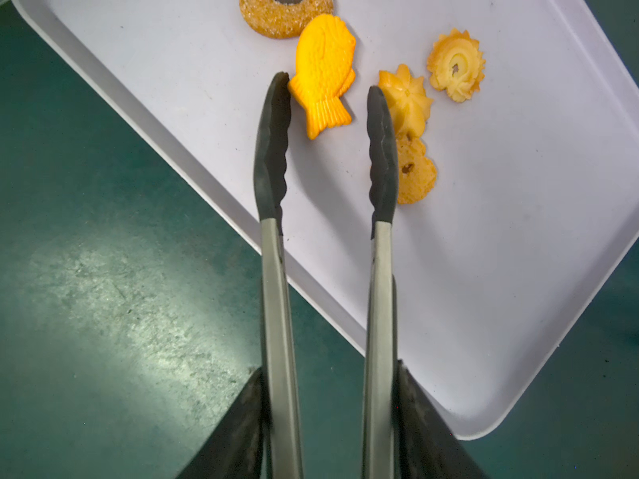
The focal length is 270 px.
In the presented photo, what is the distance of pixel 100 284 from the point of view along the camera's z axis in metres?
0.157

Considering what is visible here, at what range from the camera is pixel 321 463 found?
0.182m

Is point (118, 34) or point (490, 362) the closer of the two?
point (118, 34)

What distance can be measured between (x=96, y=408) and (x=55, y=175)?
0.124m

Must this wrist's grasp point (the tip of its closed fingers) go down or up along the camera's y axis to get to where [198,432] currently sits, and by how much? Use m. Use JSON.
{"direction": "down", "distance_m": 0.061}

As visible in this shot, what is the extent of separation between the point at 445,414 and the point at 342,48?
0.236m

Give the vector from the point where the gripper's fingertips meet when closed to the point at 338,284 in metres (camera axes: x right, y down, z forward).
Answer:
(0.010, -0.021, 0.079)

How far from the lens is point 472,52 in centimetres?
17.4

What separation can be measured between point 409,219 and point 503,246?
7.6cm

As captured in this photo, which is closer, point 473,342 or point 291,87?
point 291,87

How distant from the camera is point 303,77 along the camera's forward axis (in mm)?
154

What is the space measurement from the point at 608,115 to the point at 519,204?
0.106 metres

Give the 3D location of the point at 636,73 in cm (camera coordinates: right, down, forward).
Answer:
(26.0, -12.7, 20.8)

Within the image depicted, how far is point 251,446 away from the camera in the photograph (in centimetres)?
7.1

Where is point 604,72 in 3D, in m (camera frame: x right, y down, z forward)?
(0.224, -0.123, 0.200)

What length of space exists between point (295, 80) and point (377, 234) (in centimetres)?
10.9

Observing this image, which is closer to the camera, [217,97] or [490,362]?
[217,97]

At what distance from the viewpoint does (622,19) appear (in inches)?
8.00

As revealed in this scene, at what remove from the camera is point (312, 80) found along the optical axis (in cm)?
15.4

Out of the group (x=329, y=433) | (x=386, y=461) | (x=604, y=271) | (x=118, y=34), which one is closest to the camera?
(x=386, y=461)

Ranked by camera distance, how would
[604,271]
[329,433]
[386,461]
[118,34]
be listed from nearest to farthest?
[386,461] < [118,34] < [329,433] < [604,271]

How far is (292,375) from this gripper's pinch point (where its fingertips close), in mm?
22

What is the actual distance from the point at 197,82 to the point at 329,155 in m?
0.087

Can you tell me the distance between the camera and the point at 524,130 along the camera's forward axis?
192mm

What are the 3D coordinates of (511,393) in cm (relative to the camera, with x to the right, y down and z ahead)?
(14.2, 10.6, 19.7)

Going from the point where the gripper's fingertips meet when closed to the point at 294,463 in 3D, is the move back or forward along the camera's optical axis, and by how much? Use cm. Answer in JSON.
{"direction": "back", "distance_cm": 2.3}

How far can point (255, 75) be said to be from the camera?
0.531 feet
